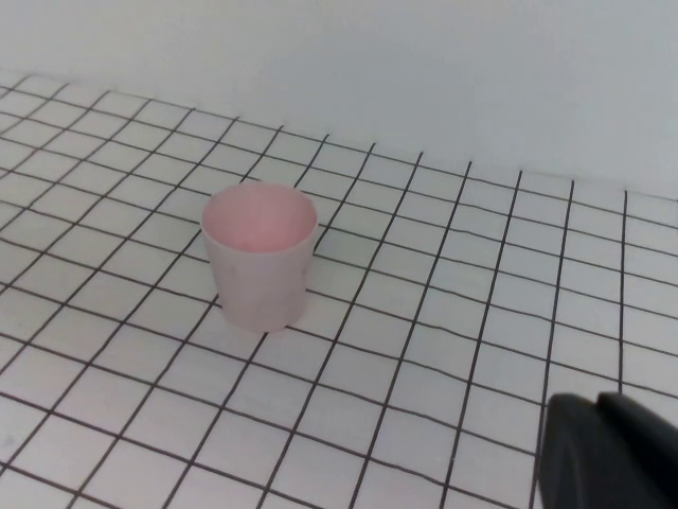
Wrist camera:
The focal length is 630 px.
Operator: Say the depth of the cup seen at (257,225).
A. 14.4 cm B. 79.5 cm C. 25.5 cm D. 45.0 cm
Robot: D
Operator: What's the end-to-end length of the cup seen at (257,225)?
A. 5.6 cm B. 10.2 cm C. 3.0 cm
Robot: B
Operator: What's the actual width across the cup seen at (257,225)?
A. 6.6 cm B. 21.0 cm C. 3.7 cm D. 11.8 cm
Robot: A
